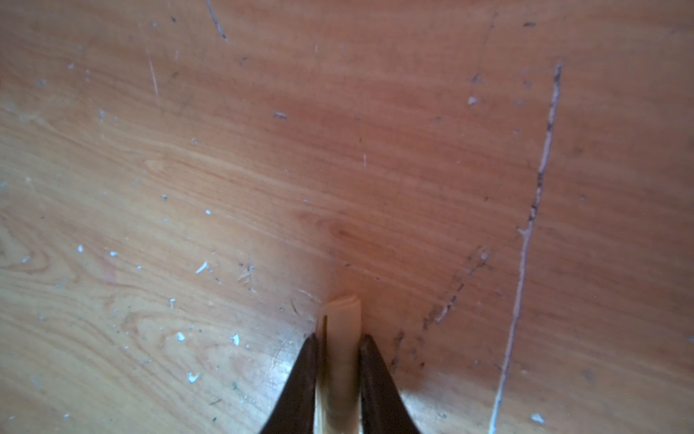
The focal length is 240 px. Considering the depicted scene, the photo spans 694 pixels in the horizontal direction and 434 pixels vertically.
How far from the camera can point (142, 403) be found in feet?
0.375

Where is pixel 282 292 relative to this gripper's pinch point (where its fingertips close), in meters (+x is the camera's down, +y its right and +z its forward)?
(-0.018, -0.023, 0.008)

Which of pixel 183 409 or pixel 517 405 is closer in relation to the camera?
pixel 517 405

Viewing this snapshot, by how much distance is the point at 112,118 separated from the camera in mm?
112

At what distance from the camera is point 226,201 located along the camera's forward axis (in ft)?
0.343

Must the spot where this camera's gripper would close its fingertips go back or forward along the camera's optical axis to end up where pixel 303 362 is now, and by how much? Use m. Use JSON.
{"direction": "back", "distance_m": 0.017}

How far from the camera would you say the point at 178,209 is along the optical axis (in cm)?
10.8

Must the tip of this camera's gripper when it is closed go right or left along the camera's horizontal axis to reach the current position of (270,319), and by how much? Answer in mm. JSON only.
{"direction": "left", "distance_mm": 28}

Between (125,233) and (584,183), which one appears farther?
(125,233)

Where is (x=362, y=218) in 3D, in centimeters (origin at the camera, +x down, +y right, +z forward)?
(0.3, 0.9, 9.6)

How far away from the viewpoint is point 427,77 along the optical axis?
0.091 metres

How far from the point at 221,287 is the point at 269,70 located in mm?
88

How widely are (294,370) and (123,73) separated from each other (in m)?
0.138

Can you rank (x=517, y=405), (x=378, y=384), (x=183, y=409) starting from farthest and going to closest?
(x=183, y=409) > (x=517, y=405) > (x=378, y=384)

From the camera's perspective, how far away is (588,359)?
0.086 m

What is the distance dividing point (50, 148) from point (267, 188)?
11.3 centimetres

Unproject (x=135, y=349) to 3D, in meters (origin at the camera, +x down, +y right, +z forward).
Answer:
(0.061, -0.096, 0.114)

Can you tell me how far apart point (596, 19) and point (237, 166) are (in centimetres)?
13.8

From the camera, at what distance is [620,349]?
84mm

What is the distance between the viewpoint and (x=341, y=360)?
0.093m

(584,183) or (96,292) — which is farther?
(96,292)

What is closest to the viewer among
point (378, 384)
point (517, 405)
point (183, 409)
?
point (378, 384)

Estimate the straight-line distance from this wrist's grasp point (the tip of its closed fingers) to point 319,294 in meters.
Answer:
0.020

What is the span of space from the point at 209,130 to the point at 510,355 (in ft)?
0.477

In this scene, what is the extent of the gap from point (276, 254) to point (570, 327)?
11.2cm

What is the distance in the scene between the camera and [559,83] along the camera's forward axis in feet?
0.277

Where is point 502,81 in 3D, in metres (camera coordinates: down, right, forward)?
(-0.043, 0.058, 0.087)
